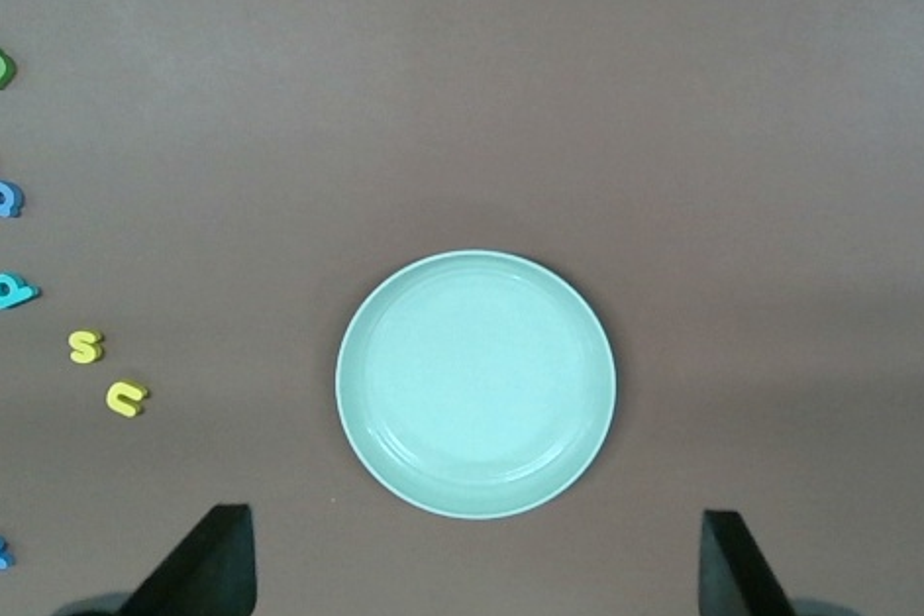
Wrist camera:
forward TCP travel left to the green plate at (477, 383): 39 cm
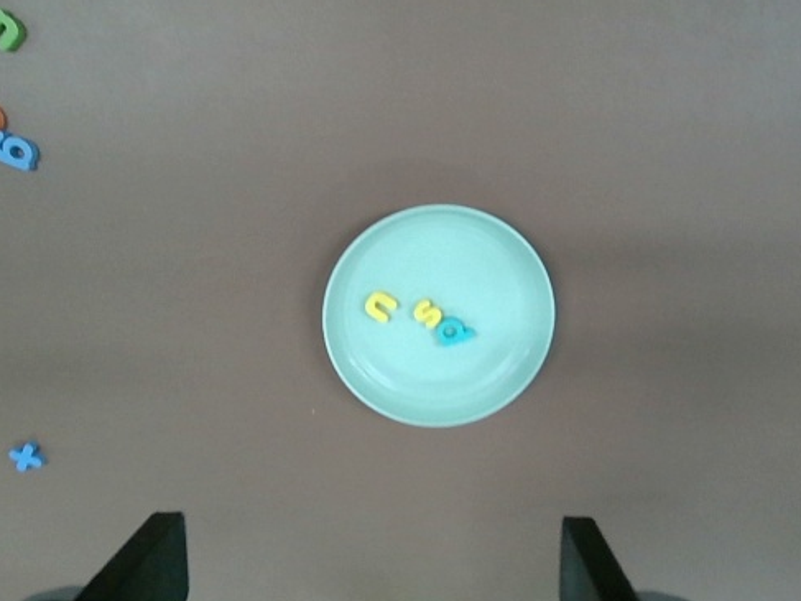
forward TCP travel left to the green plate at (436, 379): 41 cm
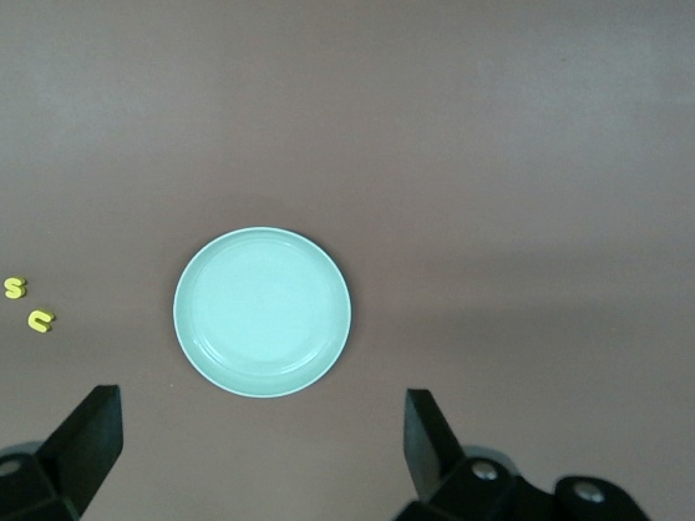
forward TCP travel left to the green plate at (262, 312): 39 cm
